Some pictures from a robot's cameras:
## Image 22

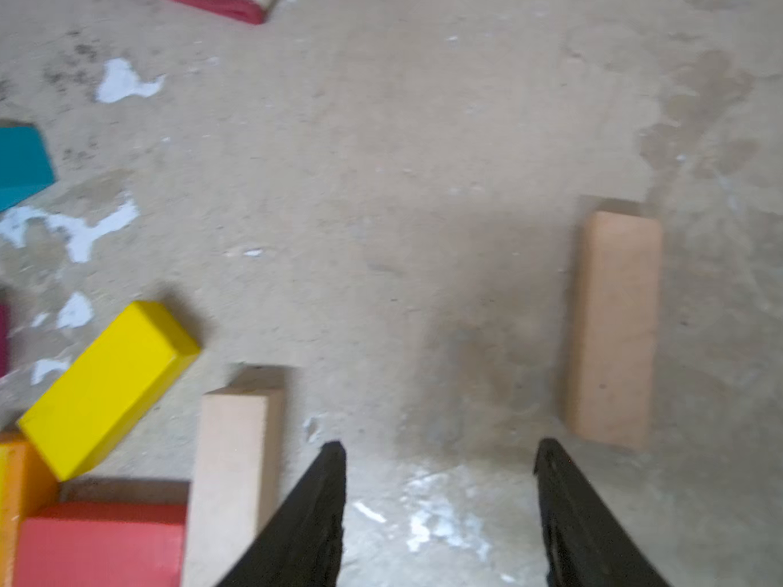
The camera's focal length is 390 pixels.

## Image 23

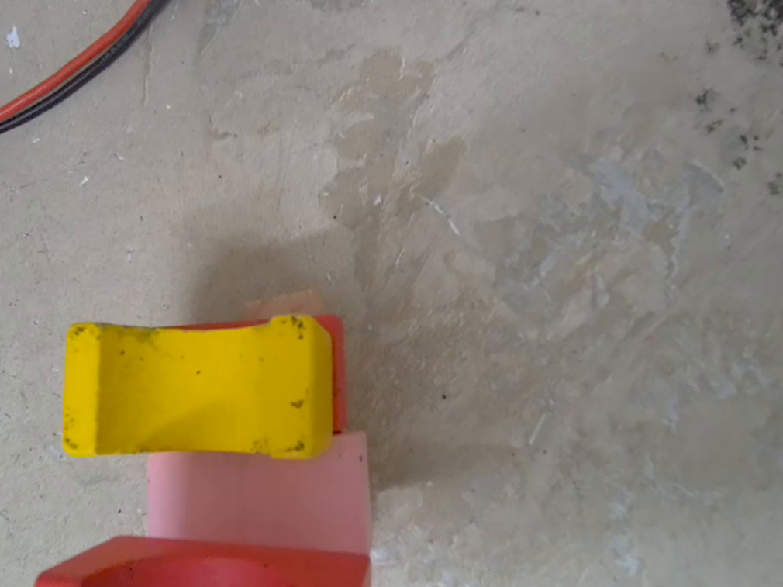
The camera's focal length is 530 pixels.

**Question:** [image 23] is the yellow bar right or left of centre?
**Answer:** left

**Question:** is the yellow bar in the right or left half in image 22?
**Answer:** left

